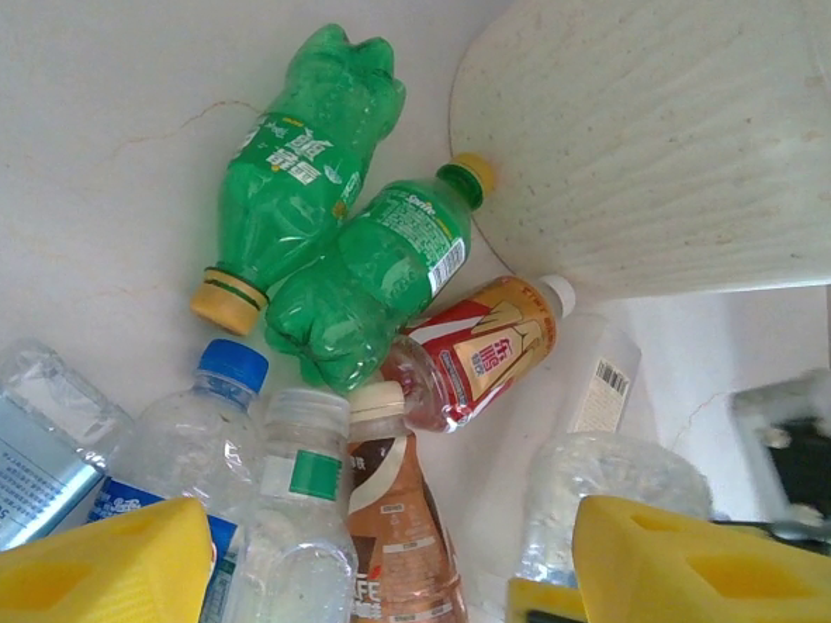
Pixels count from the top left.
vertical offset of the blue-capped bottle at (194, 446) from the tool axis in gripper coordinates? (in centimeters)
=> 7.0 cm down.
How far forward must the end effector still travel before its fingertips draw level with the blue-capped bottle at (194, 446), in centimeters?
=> 10.8 cm.
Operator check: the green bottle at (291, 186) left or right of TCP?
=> Left.
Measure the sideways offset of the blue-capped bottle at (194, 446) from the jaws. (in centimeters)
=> 7.7 cm to the left.
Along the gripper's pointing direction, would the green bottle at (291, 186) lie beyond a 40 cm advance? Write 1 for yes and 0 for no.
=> 0
